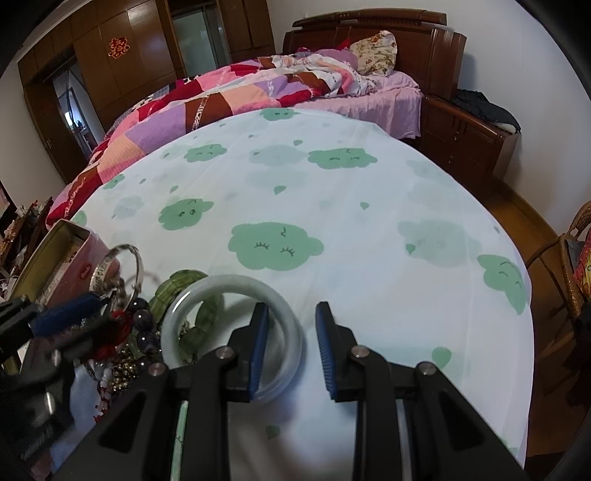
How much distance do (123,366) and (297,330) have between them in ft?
0.370

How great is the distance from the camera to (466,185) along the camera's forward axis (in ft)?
3.012

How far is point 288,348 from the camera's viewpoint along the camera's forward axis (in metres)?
0.110

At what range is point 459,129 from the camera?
2.566 ft

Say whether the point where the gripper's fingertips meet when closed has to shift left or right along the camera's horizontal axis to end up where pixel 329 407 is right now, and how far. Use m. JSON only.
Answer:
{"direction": "right", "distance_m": 0.019}

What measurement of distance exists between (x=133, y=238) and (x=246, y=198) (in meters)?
0.130

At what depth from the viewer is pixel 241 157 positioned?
24.8cm

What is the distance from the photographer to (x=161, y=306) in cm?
12.1

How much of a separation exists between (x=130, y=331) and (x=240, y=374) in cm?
8.7

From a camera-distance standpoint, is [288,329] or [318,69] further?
[318,69]

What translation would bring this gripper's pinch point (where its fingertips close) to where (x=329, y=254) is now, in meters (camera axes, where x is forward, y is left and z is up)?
(0.019, -0.026, 0.035)

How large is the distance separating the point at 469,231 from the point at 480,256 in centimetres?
2.4

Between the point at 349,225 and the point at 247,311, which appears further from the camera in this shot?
the point at 349,225

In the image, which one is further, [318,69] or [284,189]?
[318,69]

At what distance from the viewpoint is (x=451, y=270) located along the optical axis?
119 mm

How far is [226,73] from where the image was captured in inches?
34.32

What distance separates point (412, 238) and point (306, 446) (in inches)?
5.69

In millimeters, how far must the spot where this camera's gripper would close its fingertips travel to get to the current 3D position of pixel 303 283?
22

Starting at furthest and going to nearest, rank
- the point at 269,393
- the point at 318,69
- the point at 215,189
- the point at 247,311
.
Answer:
the point at 318,69 → the point at 215,189 → the point at 247,311 → the point at 269,393

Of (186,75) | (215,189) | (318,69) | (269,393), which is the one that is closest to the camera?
(269,393)

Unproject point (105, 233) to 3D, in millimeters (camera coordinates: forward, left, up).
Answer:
(216, 233, 24)

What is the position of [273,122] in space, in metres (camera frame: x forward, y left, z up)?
(0.293, 0.023, 0.191)

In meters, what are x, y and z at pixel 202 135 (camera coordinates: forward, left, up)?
(0.317, 0.142, 0.192)

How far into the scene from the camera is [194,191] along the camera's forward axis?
0.224m

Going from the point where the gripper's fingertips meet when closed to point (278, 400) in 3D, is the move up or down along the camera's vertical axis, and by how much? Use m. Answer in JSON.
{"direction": "down", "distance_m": 0.040}

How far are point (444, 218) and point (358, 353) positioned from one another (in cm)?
13.5

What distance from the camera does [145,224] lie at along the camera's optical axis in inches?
8.21
